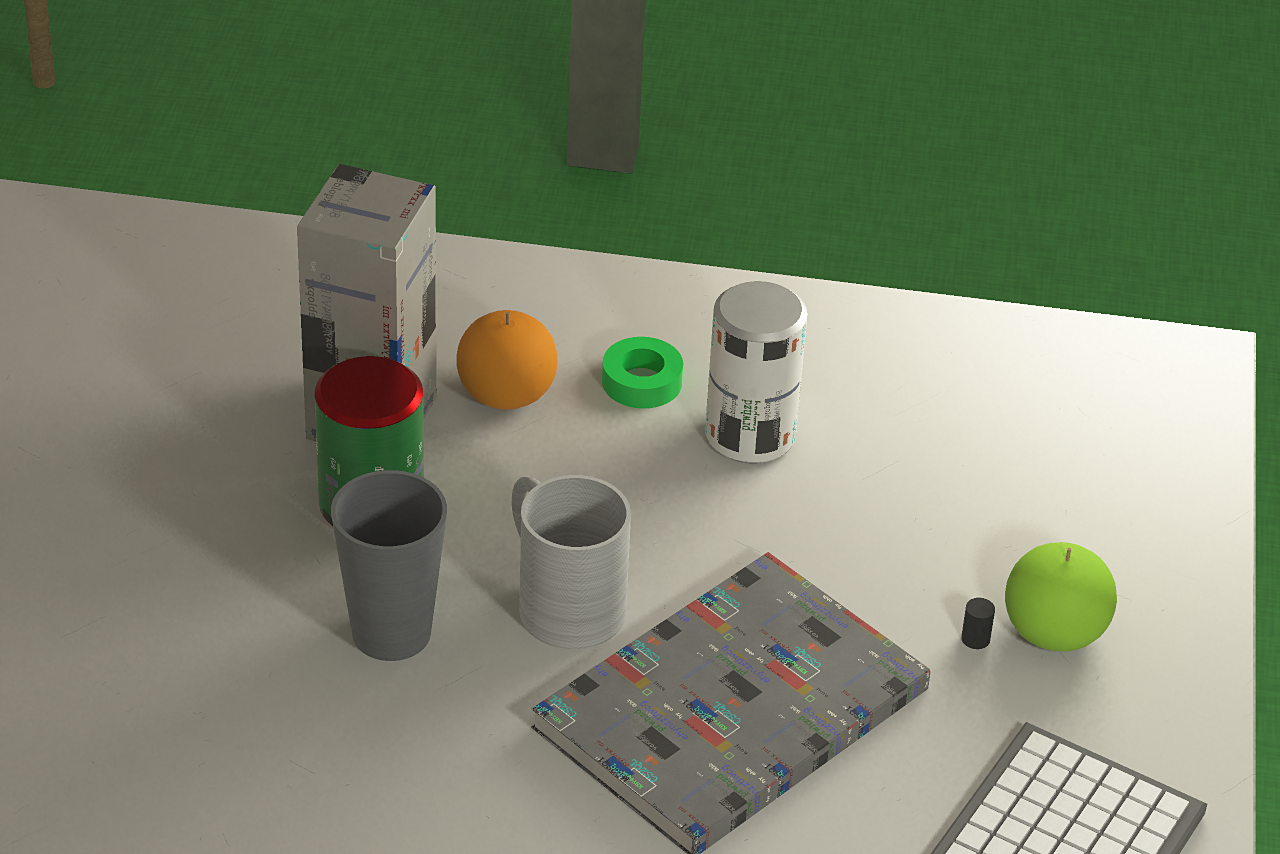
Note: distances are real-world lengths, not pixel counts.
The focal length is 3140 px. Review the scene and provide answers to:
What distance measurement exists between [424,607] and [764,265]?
1.717 meters

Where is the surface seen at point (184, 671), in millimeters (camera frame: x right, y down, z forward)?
(-303, 163, 2085)

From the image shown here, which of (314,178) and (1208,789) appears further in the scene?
(314,178)

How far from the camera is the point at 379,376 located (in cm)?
214.9

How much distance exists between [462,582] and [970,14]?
217.4 centimetres

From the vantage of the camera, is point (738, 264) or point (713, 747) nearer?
point (713, 747)

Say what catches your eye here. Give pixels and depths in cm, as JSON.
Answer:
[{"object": "can", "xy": [366, 423], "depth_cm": 211.5}]

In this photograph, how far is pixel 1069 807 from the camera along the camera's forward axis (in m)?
2.002

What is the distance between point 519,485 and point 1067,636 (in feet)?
1.254

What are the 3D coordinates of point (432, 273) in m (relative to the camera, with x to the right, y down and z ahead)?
(-0.147, -0.108, 2.215)

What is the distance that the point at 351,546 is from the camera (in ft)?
6.645

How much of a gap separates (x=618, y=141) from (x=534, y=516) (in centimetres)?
177.0

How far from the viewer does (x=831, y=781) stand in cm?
203.4

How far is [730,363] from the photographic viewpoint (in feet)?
7.226

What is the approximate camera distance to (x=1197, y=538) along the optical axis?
222.0 cm

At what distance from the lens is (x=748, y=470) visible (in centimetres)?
225.6

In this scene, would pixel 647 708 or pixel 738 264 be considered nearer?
pixel 647 708

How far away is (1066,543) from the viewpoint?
2118mm
